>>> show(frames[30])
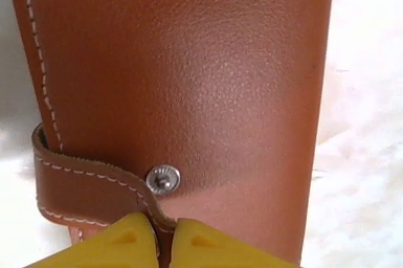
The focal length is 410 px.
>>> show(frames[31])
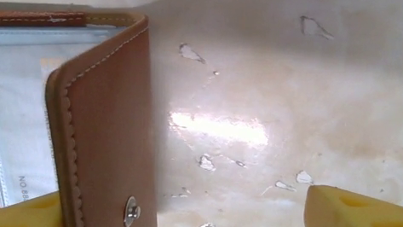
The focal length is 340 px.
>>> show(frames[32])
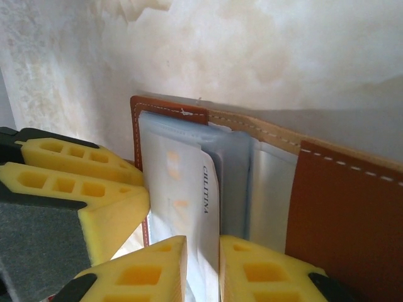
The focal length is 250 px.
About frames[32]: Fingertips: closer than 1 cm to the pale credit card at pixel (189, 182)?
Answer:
No
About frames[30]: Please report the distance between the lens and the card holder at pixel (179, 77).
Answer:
9.1 cm
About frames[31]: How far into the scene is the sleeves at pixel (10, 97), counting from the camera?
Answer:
13.7 cm
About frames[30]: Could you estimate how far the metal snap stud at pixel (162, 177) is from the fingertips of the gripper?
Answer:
1.5 cm
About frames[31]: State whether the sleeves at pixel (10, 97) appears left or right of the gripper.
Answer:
Left
